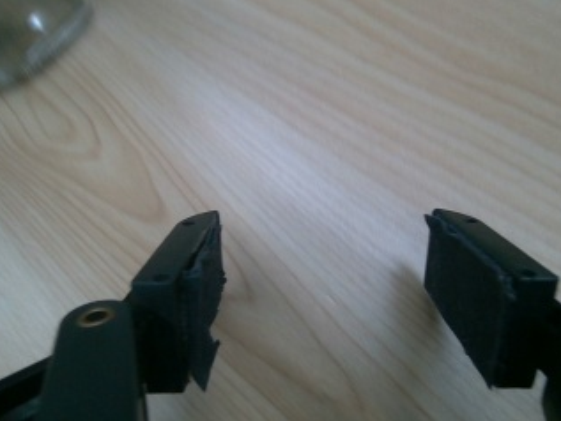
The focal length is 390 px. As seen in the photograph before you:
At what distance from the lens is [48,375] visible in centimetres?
5.1

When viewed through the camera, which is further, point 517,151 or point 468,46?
point 468,46

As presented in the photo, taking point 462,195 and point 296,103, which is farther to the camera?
point 296,103

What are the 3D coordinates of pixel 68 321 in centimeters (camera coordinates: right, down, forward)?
(-3.3, 1.7, 6.1)

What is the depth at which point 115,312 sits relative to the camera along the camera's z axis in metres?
0.063

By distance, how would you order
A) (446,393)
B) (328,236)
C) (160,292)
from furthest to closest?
(328,236)
(446,393)
(160,292)

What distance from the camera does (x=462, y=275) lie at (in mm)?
77

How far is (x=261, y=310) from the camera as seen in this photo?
0.110m

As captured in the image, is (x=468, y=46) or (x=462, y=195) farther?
(x=468, y=46)

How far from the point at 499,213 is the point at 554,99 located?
2.33 inches

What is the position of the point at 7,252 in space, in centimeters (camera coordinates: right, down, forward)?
(-8.5, 1.3, 12.2)

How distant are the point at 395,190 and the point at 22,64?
6.11 inches

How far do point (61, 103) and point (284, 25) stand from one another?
9.7 cm

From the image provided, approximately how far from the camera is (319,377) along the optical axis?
10.1cm

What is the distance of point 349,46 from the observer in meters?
0.161

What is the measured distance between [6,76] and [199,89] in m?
0.077

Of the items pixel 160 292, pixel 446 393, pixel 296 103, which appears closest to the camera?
pixel 160 292

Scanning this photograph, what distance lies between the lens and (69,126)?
0.476 feet

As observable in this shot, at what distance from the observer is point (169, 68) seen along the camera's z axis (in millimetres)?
158

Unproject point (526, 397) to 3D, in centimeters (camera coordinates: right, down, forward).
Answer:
(6.1, 4.6, 9.3)

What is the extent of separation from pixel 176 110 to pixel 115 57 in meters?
0.042

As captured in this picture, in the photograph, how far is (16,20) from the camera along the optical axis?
17.0 centimetres
